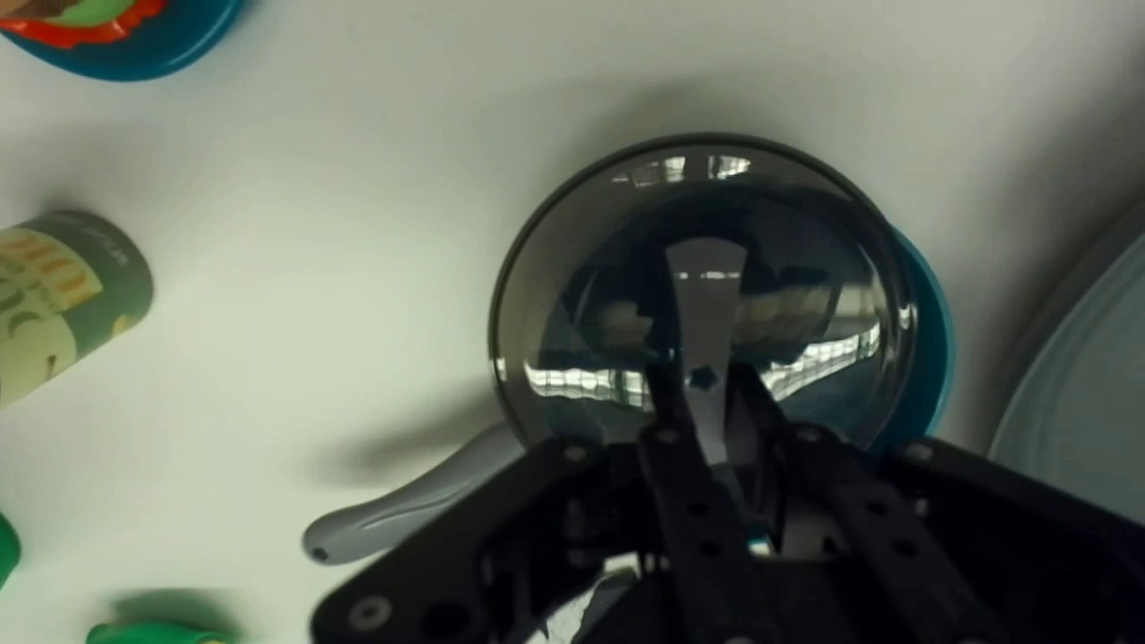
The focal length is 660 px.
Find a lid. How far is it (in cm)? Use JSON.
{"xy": [705, 256], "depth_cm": 16.9}
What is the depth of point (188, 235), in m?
0.217
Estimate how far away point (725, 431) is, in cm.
16.5
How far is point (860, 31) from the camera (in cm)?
17.9
